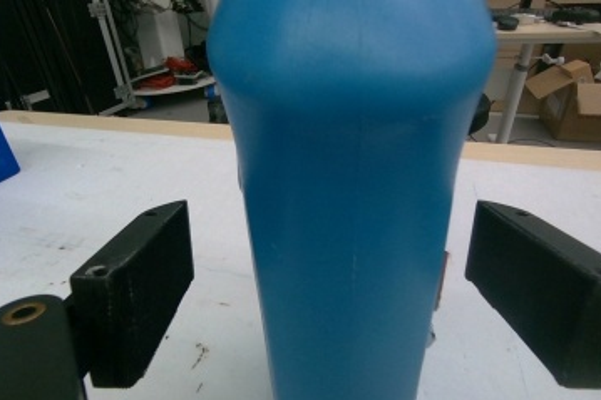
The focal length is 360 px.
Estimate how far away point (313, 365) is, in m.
0.080
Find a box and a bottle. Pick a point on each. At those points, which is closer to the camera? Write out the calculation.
Box: at (593, 112), depth: about 174.0 cm
Bottle: at (352, 77), depth: about 4.7 cm
Compare the depths: 4.7 < 174.0
Closer to the camera: bottle
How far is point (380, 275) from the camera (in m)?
0.066
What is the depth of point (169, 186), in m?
0.339
